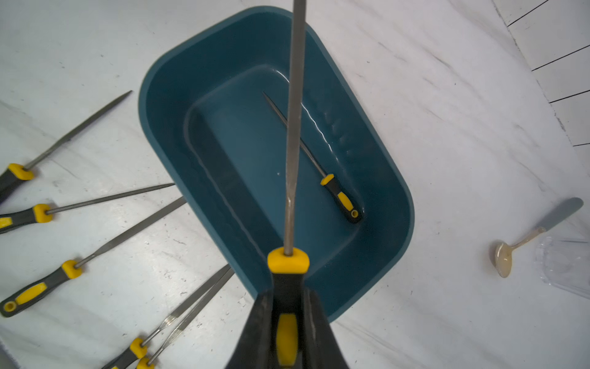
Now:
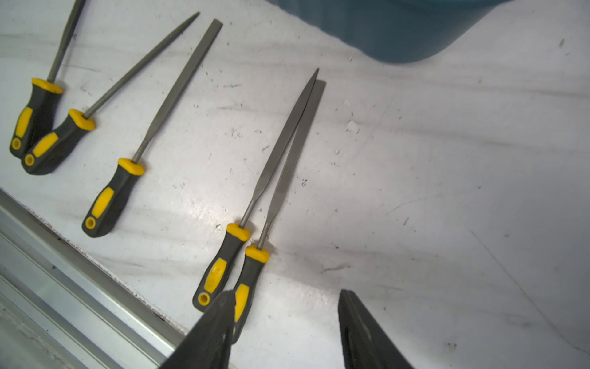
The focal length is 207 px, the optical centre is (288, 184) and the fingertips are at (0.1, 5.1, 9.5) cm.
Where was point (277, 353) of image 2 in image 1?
out of view
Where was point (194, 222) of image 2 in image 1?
[107, 325]
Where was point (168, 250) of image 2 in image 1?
[73, 340]
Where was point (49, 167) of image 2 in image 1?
out of view
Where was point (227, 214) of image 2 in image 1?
[135, 328]
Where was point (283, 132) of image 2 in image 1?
[200, 288]
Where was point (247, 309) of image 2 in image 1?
out of view
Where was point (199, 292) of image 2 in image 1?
out of view
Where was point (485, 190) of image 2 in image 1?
out of view
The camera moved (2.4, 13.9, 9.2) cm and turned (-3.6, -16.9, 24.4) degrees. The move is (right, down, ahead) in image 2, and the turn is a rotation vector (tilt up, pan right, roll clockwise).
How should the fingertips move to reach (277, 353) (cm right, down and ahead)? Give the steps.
In image 1: out of view, so can't triangulate
Estimated depth ≈ 14.7 cm
Right of the camera ≈ -0.8 cm
Down from the camera ≈ 11.2 cm
Offset = (right, down, depth) - fingertips = (-0.8, 11.2, 14.7) - (0.1, 5.1, 9.5) = (-0.9, 6.1, 5.2) cm
Between the fingers? no
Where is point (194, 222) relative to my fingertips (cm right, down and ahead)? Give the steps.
In image 1: (107, 325)
Lens distortion: small
Without the rotation = (107, 325) rotated by (3.6, 16.9, -24.4) degrees = (253, 328)
Parallax in y = 328 - 222 = 106 px
Pixels from centre = 328 - 184 = 144 px
Depth = (focal length · move down - pixels from centre · move ahead) / parallax = (207 · 13.9 - 144 · 9.2) / 106 = (2877.3 - 1324.8) / 106 = 1552.5 / 106 = 14.6 cm
Right of the camera ≈ -6.6 cm
Down from the camera ≈ 2.5 cm
Offset = (right, down, depth) - fingertips = (-6.6, 2.5, 14.6) - (0.1, 5.1, 9.5) = (-6.7, -2.6, 5.1) cm
Between the fingers? no
